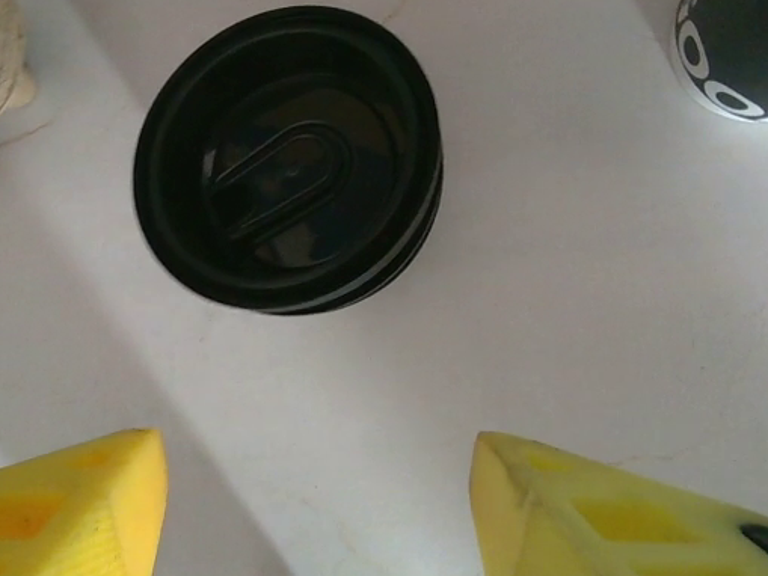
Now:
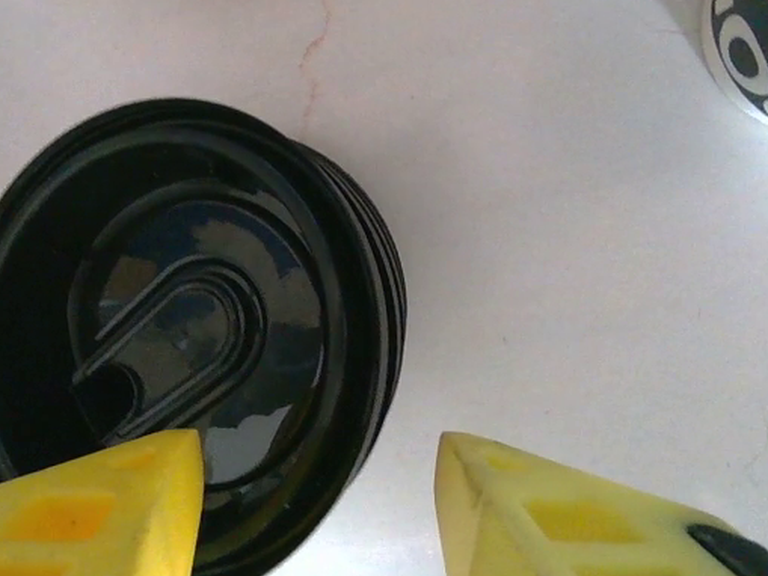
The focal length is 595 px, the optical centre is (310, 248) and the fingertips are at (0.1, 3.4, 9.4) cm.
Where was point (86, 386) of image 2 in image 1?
[219, 196]
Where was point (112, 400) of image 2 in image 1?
[236, 206]
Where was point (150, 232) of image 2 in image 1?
[278, 104]
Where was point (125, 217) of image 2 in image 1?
[262, 90]
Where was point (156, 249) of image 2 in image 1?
[281, 115]
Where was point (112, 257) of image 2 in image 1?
[246, 118]
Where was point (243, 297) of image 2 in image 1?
[341, 149]
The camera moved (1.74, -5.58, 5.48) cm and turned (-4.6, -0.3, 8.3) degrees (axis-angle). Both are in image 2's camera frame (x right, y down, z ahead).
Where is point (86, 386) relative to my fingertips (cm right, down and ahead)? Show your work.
Same point in image 1: (219, 196)
Lens distortion: small
Corrected for the turn = (219, 196) rotated by (4.6, 0.3, -8.3) degrees = (211, 161)
Shift in y = 161 - 386 = -225 px
Pixels from centre = 161 - 248 = -87 px
Depth = (focal length * move down - pixels from centre * move ahead) / shift = (595 * (-5.58) - (-87) * 5.48) / (-225) = (-3320.1 - (-476.76)) / (-225) = -2843.34 / (-225) = 12.6 cm
Right of the camera = (x - centre x) * depth / focal length = (86 - 310) * 12.6 / 595 = -4.7 cm
Down from the camera = (y - centre y) * depth / focal length = (386 - 248) * 12.6 / 595 = 2.9 cm
Offset = (right, down, depth) - fingertips = (-4.7, 2.9, 12.6) - (0.1, 3.4, 9.4) = (-4.8, -0.5, 3.2) cm
Would the fingertips close on that exact spot? no
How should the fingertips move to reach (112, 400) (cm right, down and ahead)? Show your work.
Same point in image 1: (236, 206)
Lens distortion: small
Corrected for the turn = (236, 206) rotated by (4.6, 0.3, -8.3) degrees = (230, 169)
Shift in y = 169 - 400 = -231 px
Pixels from centre = 169 - 248 = -79 px
Depth = (focal length * move down - pixels from centre * move ahead) / shift = (595 * (-5.58) - (-79) * 5.48) / (-231) = (-3320.1 - (-432.92)) / (-231) = -2887.18 / (-231) = 12.5 cm
Right of the camera = (x - centre x) * depth / focal length = (112 - 310) * 12.5 / 595 = -4.2 cm
Down from the camera = (y - centre y) * depth / focal length = (400 - 248) * 12.5 / 595 = 3.2 cm
Offset = (right, down, depth) - fingertips = (-4.2, 3.2, 12.5) - (0.1, 3.4, 9.4) = (-4.3, -0.2, 3.1) cm
Would the fingertips close on that exact spot? no
